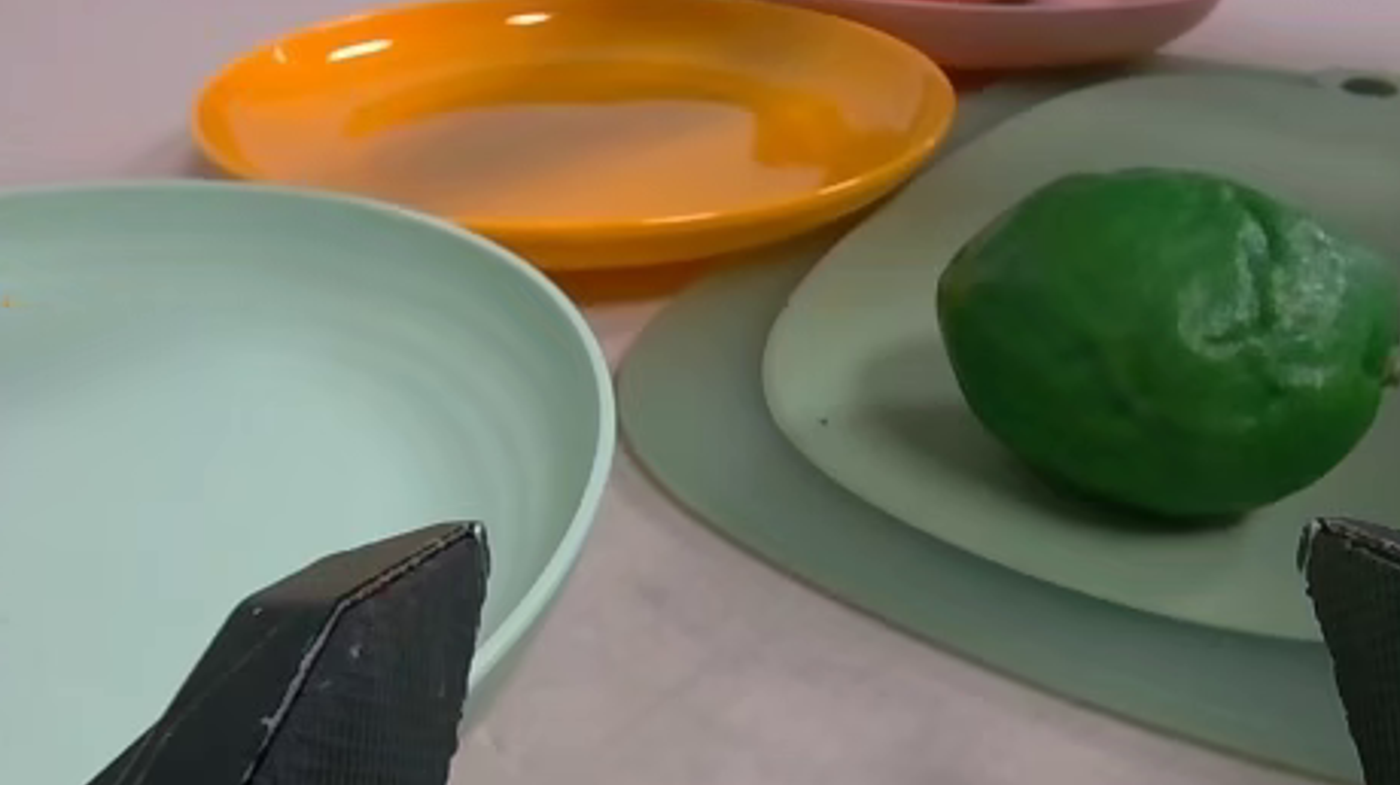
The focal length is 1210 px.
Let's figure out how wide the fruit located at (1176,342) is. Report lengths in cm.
6.3 cm.

